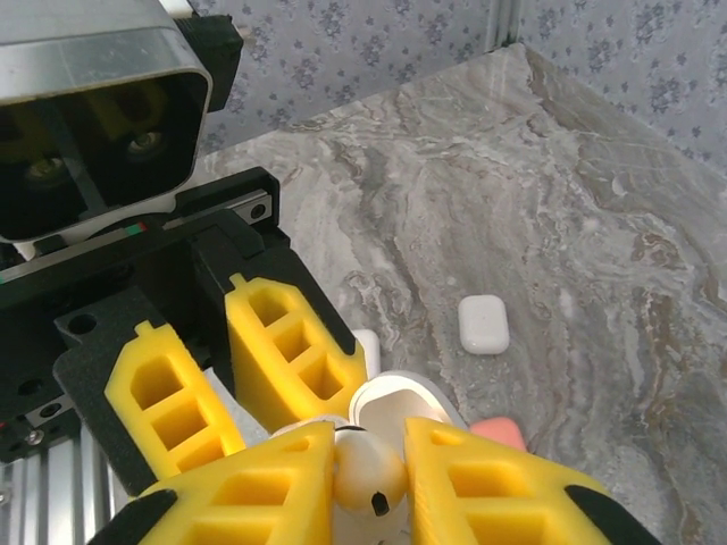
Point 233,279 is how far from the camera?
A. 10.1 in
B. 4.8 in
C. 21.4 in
B
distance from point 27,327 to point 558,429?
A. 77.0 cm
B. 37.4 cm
B
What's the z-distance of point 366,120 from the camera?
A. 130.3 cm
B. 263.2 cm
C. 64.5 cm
C
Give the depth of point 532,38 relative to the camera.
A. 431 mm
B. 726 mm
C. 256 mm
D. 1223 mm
B
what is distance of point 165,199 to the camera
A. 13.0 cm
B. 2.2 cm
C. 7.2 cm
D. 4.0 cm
A
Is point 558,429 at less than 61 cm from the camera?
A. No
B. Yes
B
